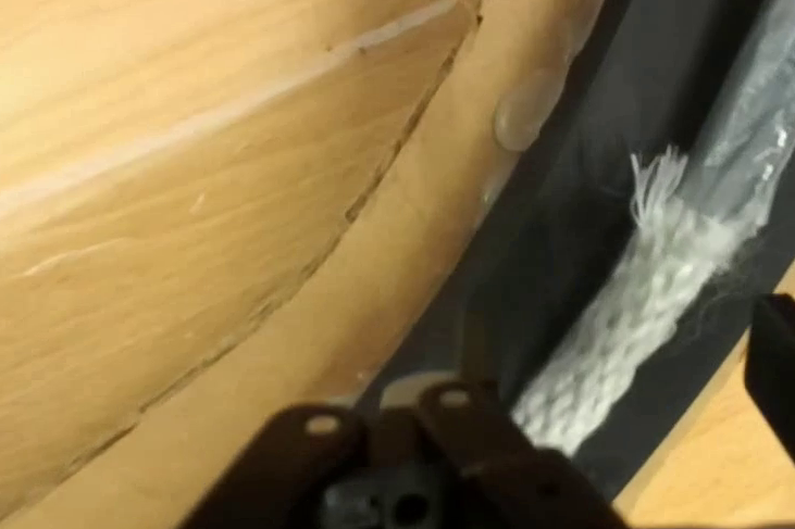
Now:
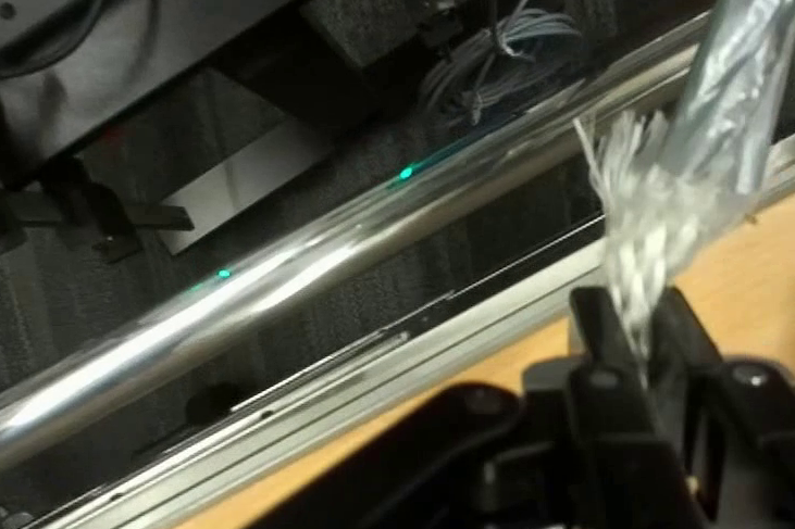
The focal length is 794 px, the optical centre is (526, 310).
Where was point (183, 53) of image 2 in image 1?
out of view
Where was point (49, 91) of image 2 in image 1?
out of view
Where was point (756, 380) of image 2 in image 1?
on the gripper
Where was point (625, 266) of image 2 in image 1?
moved
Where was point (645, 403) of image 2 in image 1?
on the gripper
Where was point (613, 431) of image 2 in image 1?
on the gripper
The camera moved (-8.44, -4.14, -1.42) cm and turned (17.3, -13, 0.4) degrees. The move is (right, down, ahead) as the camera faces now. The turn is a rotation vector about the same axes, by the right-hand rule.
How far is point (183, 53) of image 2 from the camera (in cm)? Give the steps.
Same point in image 1: out of view, so can't triangulate
Depth by eye ≈ 38.3 cm
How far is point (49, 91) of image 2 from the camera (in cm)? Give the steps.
Same point in image 1: out of view, so can't triangulate
Depth by eye ≈ 38.1 cm
